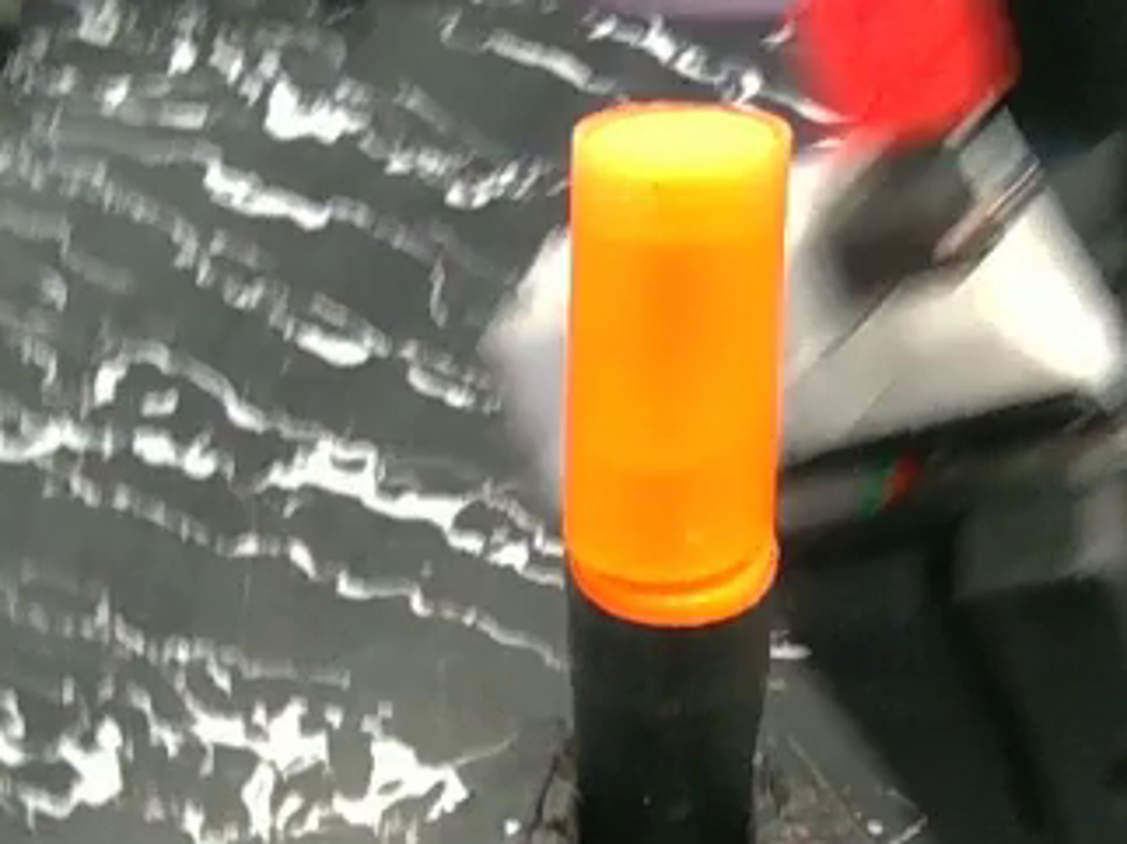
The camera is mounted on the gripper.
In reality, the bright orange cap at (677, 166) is 1.4 centimeters wide.
